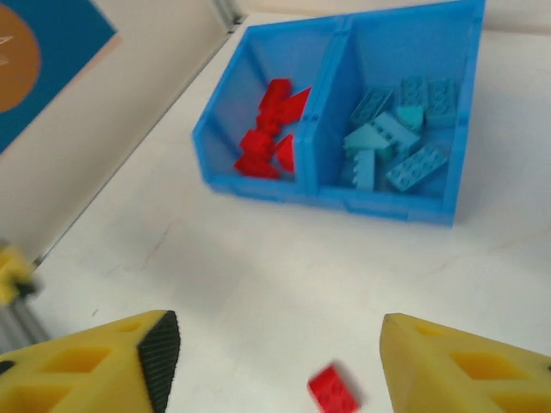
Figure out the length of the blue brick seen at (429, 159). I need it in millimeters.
I'd guess 70mm.
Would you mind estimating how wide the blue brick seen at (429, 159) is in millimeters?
Maybe 32mm.
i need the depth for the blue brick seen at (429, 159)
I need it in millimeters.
Looks like 396mm.
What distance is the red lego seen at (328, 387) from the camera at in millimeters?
Approximately 322mm.
